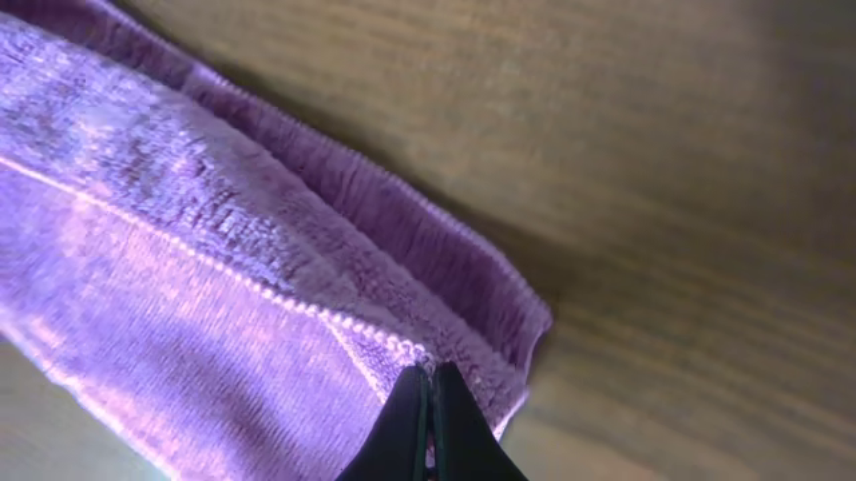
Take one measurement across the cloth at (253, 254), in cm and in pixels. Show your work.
Physical span ≈ 13.8 cm
Edges: (136, 449), (325, 136)
Span in the image = √((325 − 136)² + (449 − 136)²) = 366 px
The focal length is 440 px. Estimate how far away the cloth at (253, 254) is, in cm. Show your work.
Distance = focal length × physical span / span in the image = 440 × 13.8 / 366 = 16.6 cm
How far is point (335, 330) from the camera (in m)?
0.141
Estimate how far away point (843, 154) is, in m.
0.121
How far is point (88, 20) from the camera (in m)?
0.173
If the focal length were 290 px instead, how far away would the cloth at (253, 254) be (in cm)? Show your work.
Distance = focal length × physical span / span in the image = 290 × 13.8 / 366 = 10.9 cm
